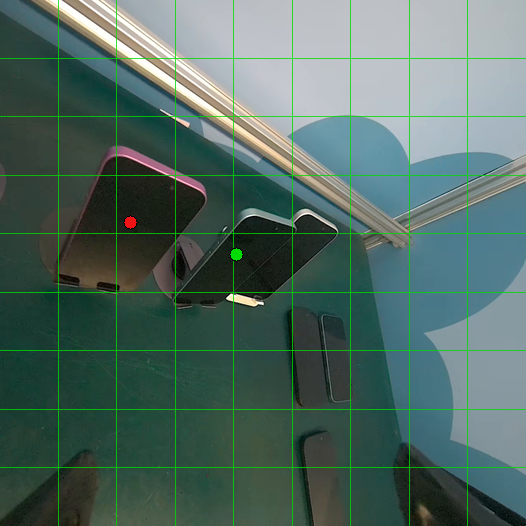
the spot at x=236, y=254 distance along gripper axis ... 0.206m
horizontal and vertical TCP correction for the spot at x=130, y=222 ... 0.081m to the left, 0.033m up
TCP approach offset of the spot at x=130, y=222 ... 0.153m
